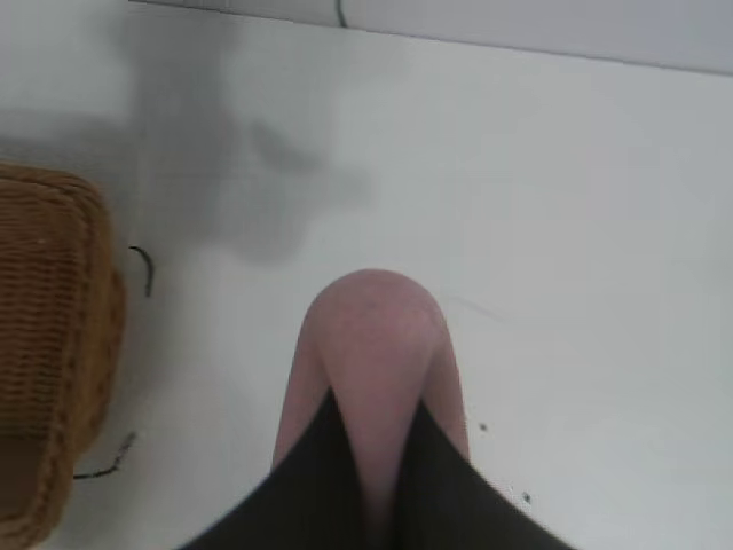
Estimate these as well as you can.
> Work out how far pixel (640, 178) is from the camera's viewpoint. Reply in plain English.
Somewhere near 39.0 cm.
> What's the z-distance of the basket at pixel (52, 343) from the camera? Reply in plain English.
I'd say 38.3 cm.
> Which is the closer of the two, pixel (415, 529) or pixel (115, 314)? Reply in plain English.
The closer one is pixel (415, 529).
> Could you check if pixel (646, 157) is closer to the camera than 20 cm? Yes or no?
No
> What distance is pixel (599, 455) from the camera at? Reply in plain English.
Roughly 35.2 cm.
> Can you tell how far pixel (670, 386) is from the camera? Reply in plain English.
Estimated at 35.9 cm.
> The basket at pixel (52, 343) to pixel (544, 190), how far? Reply in plain English.
approx 33.7 cm
> i need the depth for pixel (544, 190)
Reply in plain English.
About 39.3 cm from the camera.
